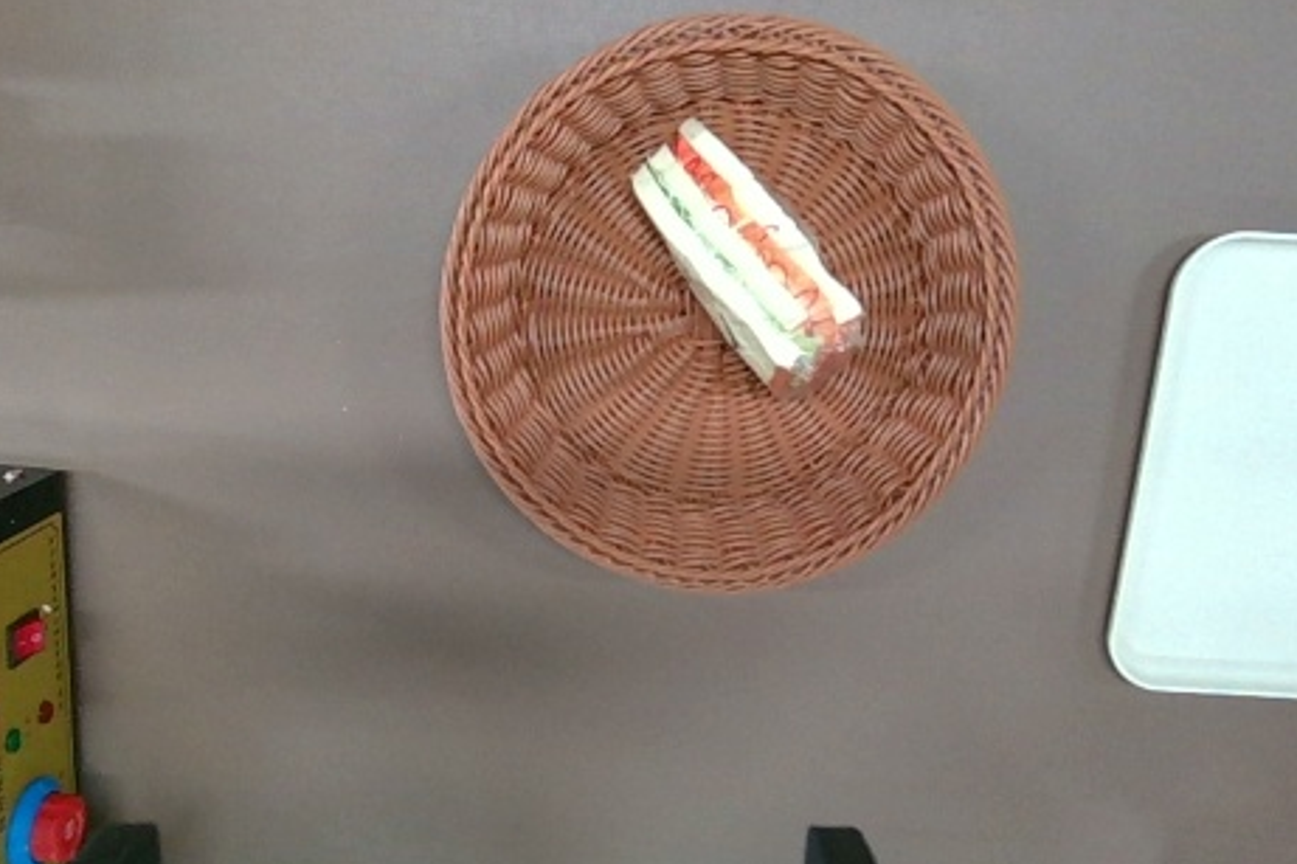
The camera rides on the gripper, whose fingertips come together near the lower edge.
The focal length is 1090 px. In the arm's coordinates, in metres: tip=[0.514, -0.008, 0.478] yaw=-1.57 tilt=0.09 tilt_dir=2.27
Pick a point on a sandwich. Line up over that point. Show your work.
Sandwich: at (752, 251)
Where the gripper would land: (603, 401)
Error right in the picture ≈ 0.073 m
Error up in the picture ≈ 0.083 m
Picture right, in the arm's axes = (cos(yaw), sin(yaw)) = (cos(-1.57), sin(-1.57)) = (0.001, -1.000)
Picture up, in the arm's axes = (-sin(yaw), cos(yaw)) = (1.000, 0.001)
Move = error right × picture right + error up × picture up = 0.073 × (0.001, -1.000) + 0.083 × (1.000, 0.001) = (0.083, -0.073) m
New position = tip + move = (0.514, -0.008) + (0.083, -0.073) = (0.597, -0.081) m
Length of the move = √(0.083² + (-0.073)²) = 0.111 m
Lined up before the move (within 0.02 m)? 0.111 ≥ 0.02, so no
